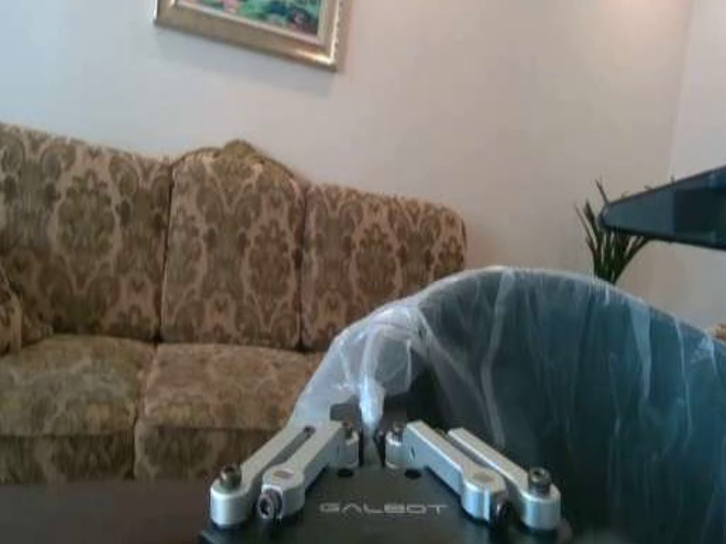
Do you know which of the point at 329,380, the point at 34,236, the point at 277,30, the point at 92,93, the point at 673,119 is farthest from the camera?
the point at 673,119

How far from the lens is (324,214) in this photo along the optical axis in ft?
6.227

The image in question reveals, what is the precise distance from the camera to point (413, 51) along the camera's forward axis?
2277mm

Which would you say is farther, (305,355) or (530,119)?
(530,119)

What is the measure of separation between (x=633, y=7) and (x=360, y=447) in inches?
126.64

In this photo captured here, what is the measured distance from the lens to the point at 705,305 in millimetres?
2772

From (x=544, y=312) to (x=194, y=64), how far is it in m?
1.969

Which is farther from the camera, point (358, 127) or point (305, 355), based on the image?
point (358, 127)

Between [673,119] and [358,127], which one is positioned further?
[673,119]

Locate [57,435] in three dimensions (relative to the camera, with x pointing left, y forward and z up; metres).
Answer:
(0.723, 1.056, -0.290)

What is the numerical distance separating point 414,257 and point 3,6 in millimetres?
1783

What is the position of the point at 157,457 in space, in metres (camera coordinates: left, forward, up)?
(0.513, 1.128, -0.345)

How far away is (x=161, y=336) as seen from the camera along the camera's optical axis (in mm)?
1660

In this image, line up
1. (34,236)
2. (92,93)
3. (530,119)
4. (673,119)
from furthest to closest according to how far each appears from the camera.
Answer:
1. (673,119)
2. (530,119)
3. (92,93)
4. (34,236)

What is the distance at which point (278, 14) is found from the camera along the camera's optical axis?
203.2cm

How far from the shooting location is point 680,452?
0.287 meters

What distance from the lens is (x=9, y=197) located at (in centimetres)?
149.3

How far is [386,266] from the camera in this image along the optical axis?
194.9 centimetres

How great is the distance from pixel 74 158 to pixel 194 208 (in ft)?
1.394

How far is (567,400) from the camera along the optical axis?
30.3cm

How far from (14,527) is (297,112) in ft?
5.564

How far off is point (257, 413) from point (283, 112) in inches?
47.23

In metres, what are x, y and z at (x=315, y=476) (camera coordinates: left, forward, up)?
(0.020, 0.191, -0.064)
